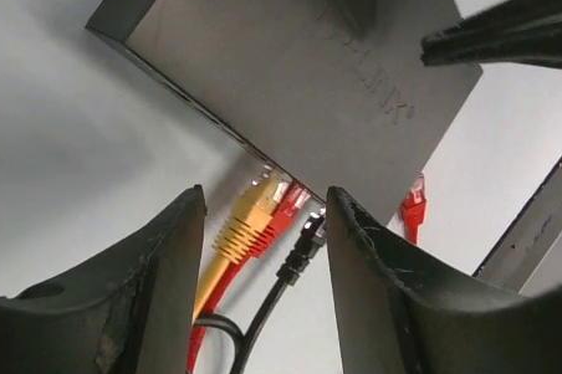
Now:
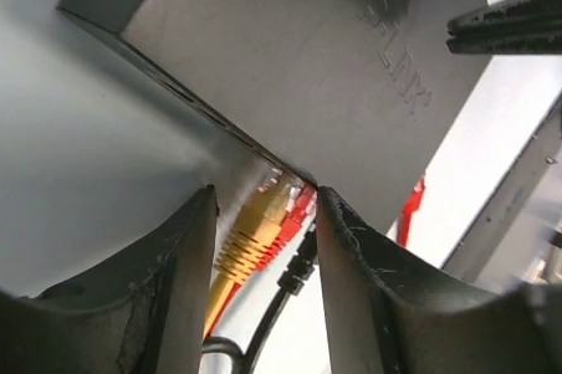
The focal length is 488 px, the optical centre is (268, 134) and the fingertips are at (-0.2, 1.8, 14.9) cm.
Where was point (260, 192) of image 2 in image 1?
[252, 184]
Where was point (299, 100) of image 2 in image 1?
[276, 102]
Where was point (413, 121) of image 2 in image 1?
[397, 130]
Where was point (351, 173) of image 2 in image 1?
[337, 174]
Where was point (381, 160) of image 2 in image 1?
[363, 163]
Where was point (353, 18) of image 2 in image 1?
[323, 36]
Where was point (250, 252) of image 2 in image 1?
[243, 235]
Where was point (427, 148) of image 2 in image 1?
[416, 157]
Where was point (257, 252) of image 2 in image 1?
[250, 236]
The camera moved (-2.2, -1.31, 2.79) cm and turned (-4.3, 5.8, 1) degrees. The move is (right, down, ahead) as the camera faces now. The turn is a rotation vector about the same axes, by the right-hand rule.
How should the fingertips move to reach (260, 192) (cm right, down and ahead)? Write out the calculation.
Same point in image 1: (252, 184)
Lens distortion: small
Corrected for the turn = (252, 184) rotated by (4.3, -5.8, -1) degrees = (203, 148)
Shift in x = 203 - 260 = -57 px
Pixels from centre = 203 - 268 = -65 px
Depth = (focal length × move right - pixels from centre × move ahead) / shift = (488 × (-2.2) - (-65) × 2.79) / (-57) = (-1073.6 - (-181.35)) / (-57) = -892.25 / (-57) = 15.7 cm
Right of the camera = (x - centre x) × depth / focal length = (260 - 268) × 15.7 / 488 = -0.3 cm
Down from the camera = (y - centre y) × depth / focal length = (192 - 134) × 15.7 / 488 = 1.9 cm
Offset = (right, down, depth) - fingertips = (-0.3, 1.9, 15.7) - (-0.2, 1.8, 14.9) = (-0.1, 0.1, 0.8) cm
Between the fingers? yes
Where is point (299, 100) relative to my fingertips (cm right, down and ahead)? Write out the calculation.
Same point in image 1: (276, 102)
Lens distortion: small
Corrected for the turn = (276, 102) rotated by (4.3, -5.8, -1) degrees = (225, 65)
Shift in x = 225 - 299 = -74 px
Pixels from centre = 225 - 268 = -43 px
Depth = (focal length × move right - pixels from centre × move ahead) / shift = (488 × (-2.2) - (-43) × 2.79) / (-74) = (-1073.6 - (-119.97)) / (-74) = -953.63 / (-74) = 12.9 cm
Right of the camera = (x - centre x) × depth / focal length = (299 - 268) × 12.9 / 488 = 0.8 cm
Down from the camera = (y - centre y) × depth / focal length = (100 - 134) × 12.9 / 488 = -0.9 cm
Offset = (right, down, depth) - fingertips = (0.8, -0.9, 12.9) - (-0.2, 1.8, 14.9) = (1.0, -2.7, -2.0) cm
Between the fingers? no
